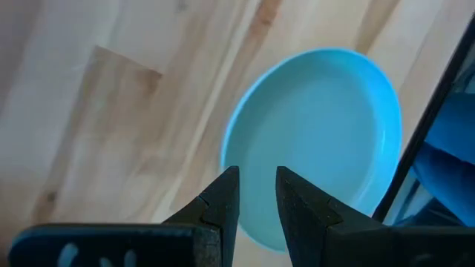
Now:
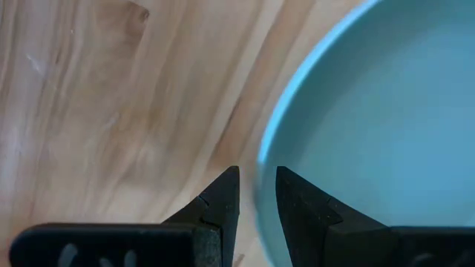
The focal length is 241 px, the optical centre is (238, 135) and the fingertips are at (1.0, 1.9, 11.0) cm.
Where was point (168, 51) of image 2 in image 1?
[170, 94]
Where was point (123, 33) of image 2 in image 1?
[147, 86]
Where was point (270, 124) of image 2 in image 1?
[227, 130]
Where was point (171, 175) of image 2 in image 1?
[170, 166]
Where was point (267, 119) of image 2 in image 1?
[225, 128]
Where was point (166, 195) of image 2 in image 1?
[166, 179]
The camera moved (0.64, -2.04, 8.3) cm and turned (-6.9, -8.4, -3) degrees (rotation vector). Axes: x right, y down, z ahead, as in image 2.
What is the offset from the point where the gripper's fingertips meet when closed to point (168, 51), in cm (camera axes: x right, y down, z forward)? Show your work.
Match in image 1: (170, 94)
Lens distortion: small
With the camera's turn undone = (170, 94) rotated by (6.9, 8.4, 3) degrees = (208, 62)
Disparity in x = 208 - 168 = 40 px
Pixels from centre = 208 - 238 = -30 px
Depth = (focal length × move right - pixels from centre × move ahead) / disparity = (241 × 0.64 - (-30) × 8.3) / 40 = (154.24 - (-249)) / 40 = 403.24 / 40 = 10.1 cm
Right of the camera = (x - centre x) × depth / focal length = (168 - 238) × 10.1 / 241 = -2.9 cm
Down from the camera = (y - centre y) × depth / focal length = (51 - 135) × 10.1 / 241 = -3.5 cm
From the fingertips = (right, down, depth) - fingertips = (-2.9, -3.5, 10.1) - (1.0, 1.9, 11.0) = (-3.9, -5.4, -0.9) cm
Between the fingers? no
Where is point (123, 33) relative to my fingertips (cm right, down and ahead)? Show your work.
Match in image 1: (147, 86)
Lens distortion: small
With the camera's turn undone = (147, 86) rotated by (6.9, 8.4, 3) degrees = (187, 54)
Disparity in x = 187 - 123 = 64 px
Pixels from centre = 187 - 238 = -51 px
Depth = (focal length × move right - pixels from centre × move ahead) / disparity = (241 × 0.64 - (-51) × 8.3) / 64 = (154.24 - (-423.3)) / 64 = 577.54 / 64 = 9.0 cm
Right of the camera = (x - centre x) × depth / focal length = (123 - 238) × 9.0 / 241 = -4.3 cm
Down from the camera = (y - centre y) × depth / focal length = (33 - 135) × 9.0 / 241 = -3.8 cm
From the fingertips = (right, down, depth) - fingertips = (-4.3, -3.8, 9.0) - (1.0, 1.9, 11.0) = (-5.3, -5.7, -2.0) cm
Between the fingers? no
